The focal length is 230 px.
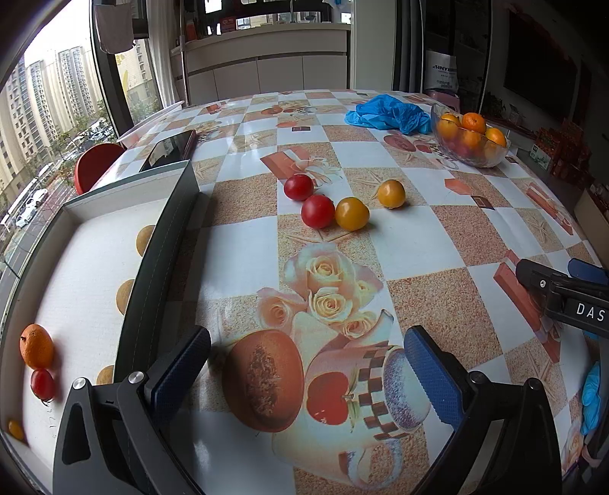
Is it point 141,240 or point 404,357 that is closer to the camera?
point 404,357

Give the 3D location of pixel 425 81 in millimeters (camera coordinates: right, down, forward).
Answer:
(795, -1204, 1090)

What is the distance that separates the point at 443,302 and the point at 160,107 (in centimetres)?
185.4

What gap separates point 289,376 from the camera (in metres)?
0.105

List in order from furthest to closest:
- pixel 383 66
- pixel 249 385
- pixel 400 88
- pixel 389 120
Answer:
pixel 400 88
pixel 383 66
pixel 389 120
pixel 249 385

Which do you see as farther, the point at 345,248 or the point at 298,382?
the point at 345,248

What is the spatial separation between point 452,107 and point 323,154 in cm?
172.7

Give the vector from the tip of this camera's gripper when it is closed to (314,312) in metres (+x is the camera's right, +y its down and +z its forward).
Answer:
(0.004, -0.006, -0.004)

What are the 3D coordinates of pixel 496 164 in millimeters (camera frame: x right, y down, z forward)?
(248, -126, 215)

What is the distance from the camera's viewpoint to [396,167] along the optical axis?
22.1cm

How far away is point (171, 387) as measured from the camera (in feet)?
0.217

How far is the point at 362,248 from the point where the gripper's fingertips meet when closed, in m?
0.061

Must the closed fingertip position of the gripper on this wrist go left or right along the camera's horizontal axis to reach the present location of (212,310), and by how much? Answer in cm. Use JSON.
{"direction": "left", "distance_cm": 5.5}

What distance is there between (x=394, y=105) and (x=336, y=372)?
361 mm

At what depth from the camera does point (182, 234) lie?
6.56 inches

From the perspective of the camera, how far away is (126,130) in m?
0.842

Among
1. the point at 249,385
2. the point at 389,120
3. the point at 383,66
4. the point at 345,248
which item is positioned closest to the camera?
the point at 249,385

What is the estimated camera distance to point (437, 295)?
127mm

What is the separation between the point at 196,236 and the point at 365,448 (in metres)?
0.177

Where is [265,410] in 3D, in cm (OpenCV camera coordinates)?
(-2.0, 7.1, 9.4)

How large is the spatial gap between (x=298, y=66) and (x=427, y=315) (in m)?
1.605

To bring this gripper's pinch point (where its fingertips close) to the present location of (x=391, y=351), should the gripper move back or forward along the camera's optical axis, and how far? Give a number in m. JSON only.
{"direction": "back", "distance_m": 0.021}

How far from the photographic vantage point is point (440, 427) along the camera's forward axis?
8.0 cm

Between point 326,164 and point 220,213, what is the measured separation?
0.380ft

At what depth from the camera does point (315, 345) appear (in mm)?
114

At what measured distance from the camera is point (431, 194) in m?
0.191

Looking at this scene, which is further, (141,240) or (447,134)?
(447,134)
